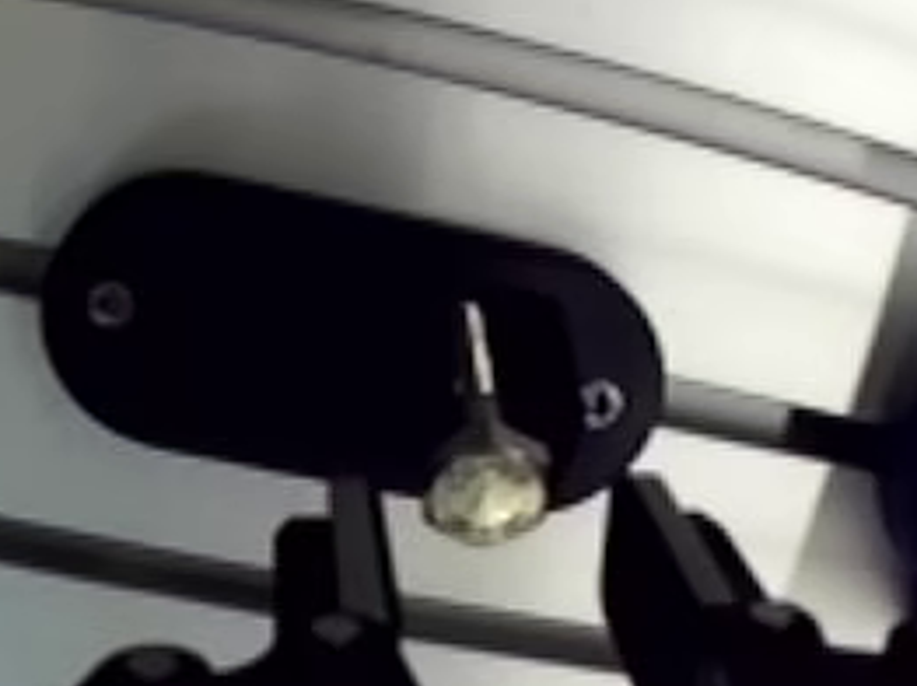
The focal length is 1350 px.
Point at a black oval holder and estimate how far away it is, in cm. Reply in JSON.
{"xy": [239, 330], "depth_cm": 21.3}
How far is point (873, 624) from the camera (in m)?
0.246
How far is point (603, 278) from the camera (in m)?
0.215
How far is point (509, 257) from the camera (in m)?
0.213
